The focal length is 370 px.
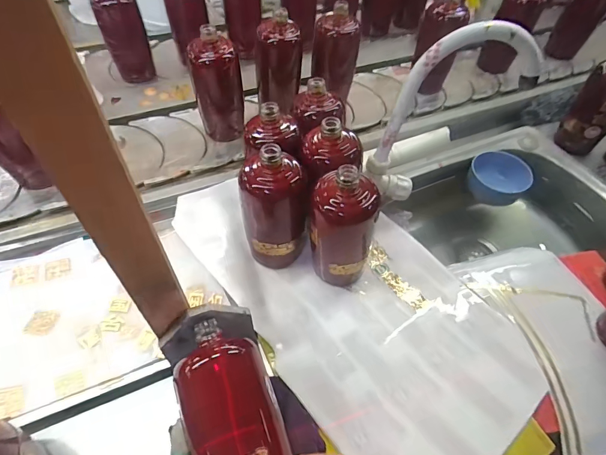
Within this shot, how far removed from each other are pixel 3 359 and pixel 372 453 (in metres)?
0.450

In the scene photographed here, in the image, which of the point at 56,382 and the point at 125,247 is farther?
the point at 56,382

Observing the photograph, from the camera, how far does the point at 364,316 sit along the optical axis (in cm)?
50.1

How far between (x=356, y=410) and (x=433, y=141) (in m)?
0.518

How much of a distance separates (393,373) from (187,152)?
0.499 metres

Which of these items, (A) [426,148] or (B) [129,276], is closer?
(B) [129,276]

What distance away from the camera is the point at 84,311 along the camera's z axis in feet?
1.642

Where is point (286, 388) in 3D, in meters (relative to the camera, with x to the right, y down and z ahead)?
(-0.020, 0.190, 0.439)

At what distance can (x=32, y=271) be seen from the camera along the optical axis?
52.6 centimetres

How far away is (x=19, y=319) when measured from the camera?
1.596 feet

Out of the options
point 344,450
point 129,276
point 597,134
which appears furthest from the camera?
point 597,134

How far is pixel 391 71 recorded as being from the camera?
829mm

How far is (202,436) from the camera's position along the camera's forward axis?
0.321 m

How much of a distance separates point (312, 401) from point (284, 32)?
0.562m

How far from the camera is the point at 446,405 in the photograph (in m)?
0.434

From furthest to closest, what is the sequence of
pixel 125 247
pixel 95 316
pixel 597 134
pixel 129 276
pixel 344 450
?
pixel 597 134
pixel 95 316
pixel 344 450
pixel 129 276
pixel 125 247

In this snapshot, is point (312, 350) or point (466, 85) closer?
point (312, 350)

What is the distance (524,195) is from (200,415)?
2.772 feet

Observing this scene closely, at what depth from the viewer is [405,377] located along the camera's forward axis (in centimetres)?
45.3

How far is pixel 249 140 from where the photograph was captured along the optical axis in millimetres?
500

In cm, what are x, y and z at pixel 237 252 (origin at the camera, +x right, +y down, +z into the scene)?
(-9.6, 3.7, 54.5)

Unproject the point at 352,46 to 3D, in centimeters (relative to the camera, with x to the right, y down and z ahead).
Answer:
(8.9, -32.5, 66.7)

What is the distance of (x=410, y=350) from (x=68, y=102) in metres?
0.443
